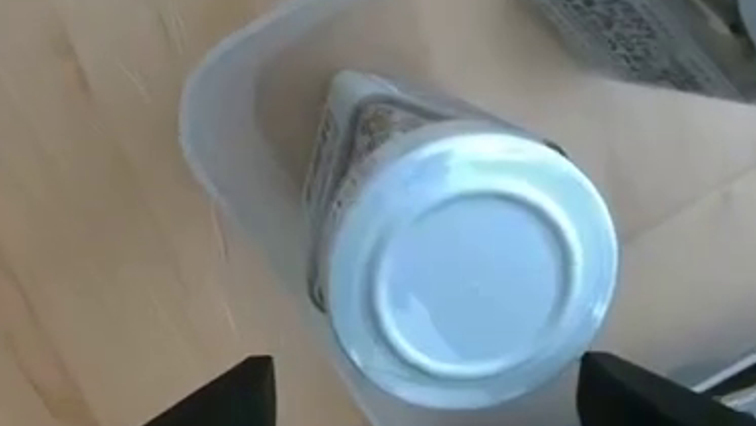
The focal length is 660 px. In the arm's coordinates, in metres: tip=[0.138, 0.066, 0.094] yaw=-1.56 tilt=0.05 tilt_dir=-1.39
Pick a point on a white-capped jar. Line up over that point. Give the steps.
White-capped jar: pixel (467, 278)
Spot straight below the gripper: (427, 383)
Offset right in the picture ≈ 0.004 m
Offset up in the picture ≈ 0.020 m
Picture right, in the arm's axes = (cos(yaw), sin(yaw)) = (cos(-1.56), sin(-1.56)) = (0.011, -1.000)
Picture up, in the arm's axes = (-sin(yaw), cos(yaw)) = (1.000, 0.011)
Move = offset right · picture right + offset up · picture up = 0.004 · (0.011, -1.000) + 0.020 · (1.000, 0.011) = (0.020, -0.004) m
Target = tip + move = (0.138, 0.066) + (0.020, -0.004) = (0.158, 0.062) m
Length of the move = √(0.020² + (-0.004)²) = 0.02040 m
Lined up before moving (within 0.02 m)? 0.02040 ≥ 0.02, so no
